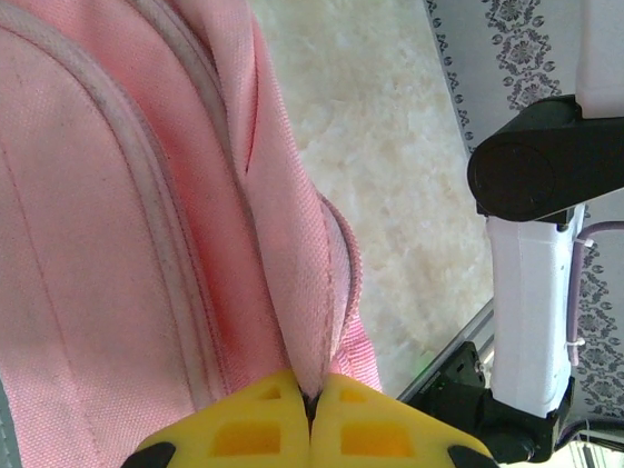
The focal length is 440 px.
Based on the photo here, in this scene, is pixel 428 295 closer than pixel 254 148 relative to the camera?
No

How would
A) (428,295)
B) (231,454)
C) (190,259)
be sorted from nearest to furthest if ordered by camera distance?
1. (231,454)
2. (190,259)
3. (428,295)

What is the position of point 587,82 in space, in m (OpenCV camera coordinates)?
(0.160, -0.088, 0.252)

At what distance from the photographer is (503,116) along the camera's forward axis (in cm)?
66.2

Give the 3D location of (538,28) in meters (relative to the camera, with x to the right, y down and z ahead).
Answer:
(0.309, -0.280, 0.590)

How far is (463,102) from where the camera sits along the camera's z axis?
27.45 inches

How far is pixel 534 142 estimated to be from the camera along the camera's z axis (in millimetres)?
264

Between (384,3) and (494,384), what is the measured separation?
1.481ft

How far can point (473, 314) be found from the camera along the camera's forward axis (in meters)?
0.597

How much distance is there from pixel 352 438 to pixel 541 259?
0.308 m

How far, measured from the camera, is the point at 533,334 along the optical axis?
369 millimetres

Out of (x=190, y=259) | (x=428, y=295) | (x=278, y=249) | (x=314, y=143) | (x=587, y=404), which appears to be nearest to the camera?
(x=278, y=249)

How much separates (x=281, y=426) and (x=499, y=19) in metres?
0.701

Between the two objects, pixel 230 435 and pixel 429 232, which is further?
pixel 429 232

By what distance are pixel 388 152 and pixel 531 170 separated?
0.806 feet

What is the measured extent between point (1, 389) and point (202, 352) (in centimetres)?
4.7

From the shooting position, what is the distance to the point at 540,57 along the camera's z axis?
601 millimetres

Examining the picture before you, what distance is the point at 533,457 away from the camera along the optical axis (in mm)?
408

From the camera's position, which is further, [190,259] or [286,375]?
[190,259]

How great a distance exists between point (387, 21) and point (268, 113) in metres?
0.499

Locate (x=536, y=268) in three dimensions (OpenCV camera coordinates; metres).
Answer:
(0.174, 0.027, 0.336)

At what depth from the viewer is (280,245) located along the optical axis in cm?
9.2

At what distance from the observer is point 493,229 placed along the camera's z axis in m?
0.340
